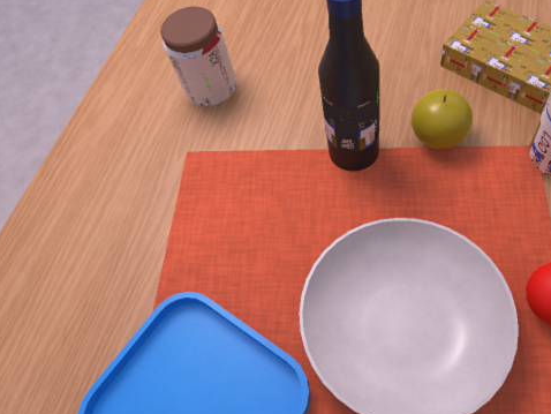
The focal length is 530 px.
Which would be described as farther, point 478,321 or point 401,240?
point 401,240

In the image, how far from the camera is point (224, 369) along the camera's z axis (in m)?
0.525

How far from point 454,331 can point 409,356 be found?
0.049 m

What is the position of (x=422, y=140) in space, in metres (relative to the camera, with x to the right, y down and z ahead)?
(0.165, -0.075, 0.589)

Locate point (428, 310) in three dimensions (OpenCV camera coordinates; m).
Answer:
(0.149, 0.101, 0.519)

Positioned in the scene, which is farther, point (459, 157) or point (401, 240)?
point (459, 157)

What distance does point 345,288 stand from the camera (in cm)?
53.6

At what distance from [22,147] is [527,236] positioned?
1887 mm

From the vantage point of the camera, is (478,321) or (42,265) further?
(42,265)

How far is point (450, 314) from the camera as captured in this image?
1.684 ft

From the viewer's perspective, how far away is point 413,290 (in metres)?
0.531

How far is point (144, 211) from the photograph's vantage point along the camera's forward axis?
2.089ft

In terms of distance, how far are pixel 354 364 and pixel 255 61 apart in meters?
0.429

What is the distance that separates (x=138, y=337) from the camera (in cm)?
53.9

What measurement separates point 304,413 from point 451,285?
185 mm

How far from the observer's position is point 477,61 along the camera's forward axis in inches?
24.47

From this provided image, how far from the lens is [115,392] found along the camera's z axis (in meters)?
0.532
